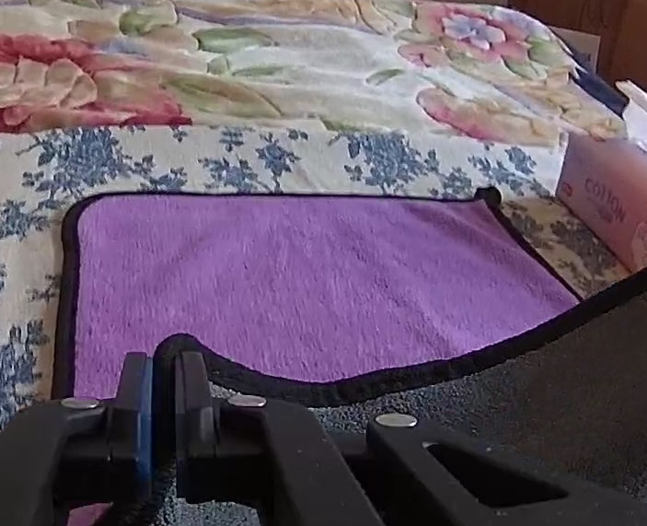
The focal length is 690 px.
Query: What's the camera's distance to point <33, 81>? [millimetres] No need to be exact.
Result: 576
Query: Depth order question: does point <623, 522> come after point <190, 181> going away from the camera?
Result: No
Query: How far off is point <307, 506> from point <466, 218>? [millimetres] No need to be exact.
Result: 381
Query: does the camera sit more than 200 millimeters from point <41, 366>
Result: Yes
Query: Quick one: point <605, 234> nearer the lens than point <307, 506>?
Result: No
